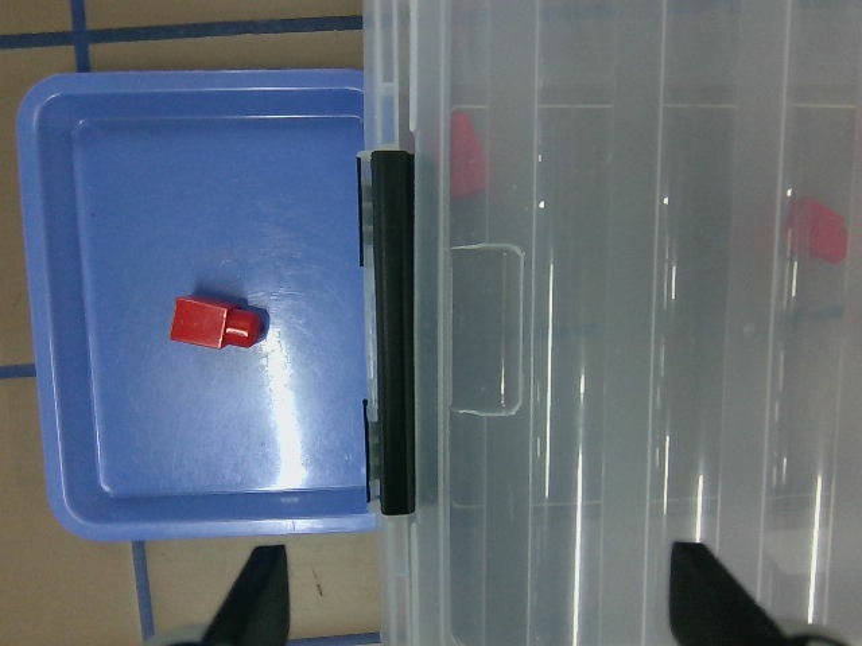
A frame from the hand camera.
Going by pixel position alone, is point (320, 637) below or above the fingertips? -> Below
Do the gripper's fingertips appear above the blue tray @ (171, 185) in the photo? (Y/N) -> N
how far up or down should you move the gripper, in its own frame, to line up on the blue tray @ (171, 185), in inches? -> Up: 5.1 in
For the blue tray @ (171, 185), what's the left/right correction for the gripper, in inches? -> Left: 8.1 in
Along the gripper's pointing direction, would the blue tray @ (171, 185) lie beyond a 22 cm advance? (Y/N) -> Y
